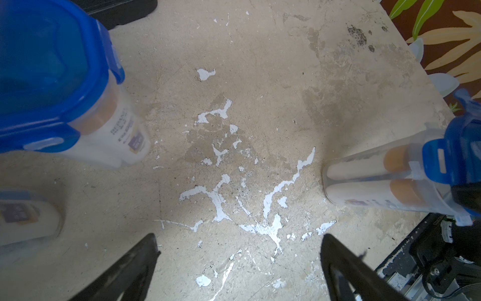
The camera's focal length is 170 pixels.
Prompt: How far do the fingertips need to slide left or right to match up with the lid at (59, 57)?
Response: Left: 9.6 centimeters

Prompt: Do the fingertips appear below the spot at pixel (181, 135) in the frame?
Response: Yes

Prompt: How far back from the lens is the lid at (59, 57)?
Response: 9.0 centimeters

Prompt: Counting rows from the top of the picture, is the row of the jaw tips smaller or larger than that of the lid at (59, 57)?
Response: Larger

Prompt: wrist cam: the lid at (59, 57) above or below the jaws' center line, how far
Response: Up: 8.8 centimeters

